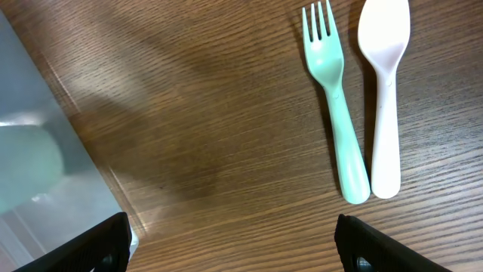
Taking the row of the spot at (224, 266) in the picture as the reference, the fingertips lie above it.
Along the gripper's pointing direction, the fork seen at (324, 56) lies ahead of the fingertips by 4.3 inches.
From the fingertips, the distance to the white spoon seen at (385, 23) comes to 6.3 inches.
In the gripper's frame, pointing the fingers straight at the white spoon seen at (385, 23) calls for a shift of 3.8 inches to the right and 2.8 inches up.
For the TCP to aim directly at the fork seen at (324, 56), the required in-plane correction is 2.4 inches to the right and 2.0 inches up.
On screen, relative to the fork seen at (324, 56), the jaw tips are lower.
